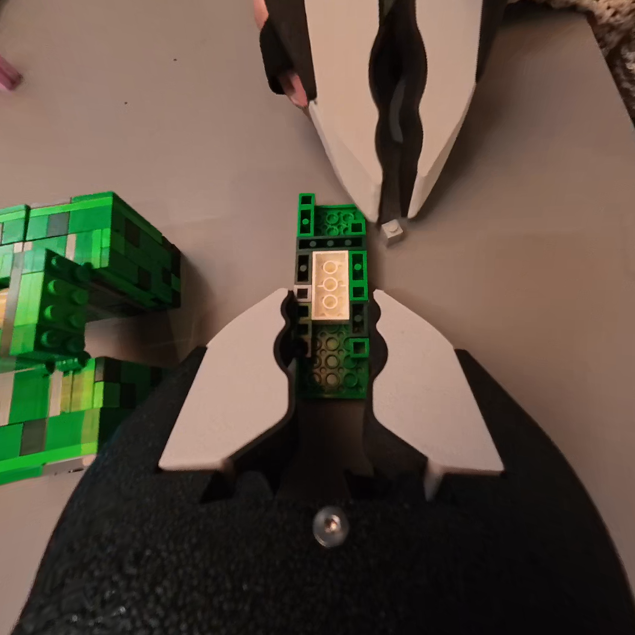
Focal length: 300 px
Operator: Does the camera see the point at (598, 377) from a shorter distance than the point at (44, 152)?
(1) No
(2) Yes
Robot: (2) Yes
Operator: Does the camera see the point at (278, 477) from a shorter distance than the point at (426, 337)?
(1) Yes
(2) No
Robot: (2) No
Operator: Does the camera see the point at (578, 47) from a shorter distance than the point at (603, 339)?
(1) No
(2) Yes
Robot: (1) No
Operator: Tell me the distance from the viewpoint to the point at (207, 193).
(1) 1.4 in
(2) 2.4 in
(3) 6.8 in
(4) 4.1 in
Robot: (3) 6.8 in
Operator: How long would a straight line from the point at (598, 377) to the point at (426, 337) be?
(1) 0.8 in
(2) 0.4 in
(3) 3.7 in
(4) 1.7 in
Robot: (3) 3.7 in
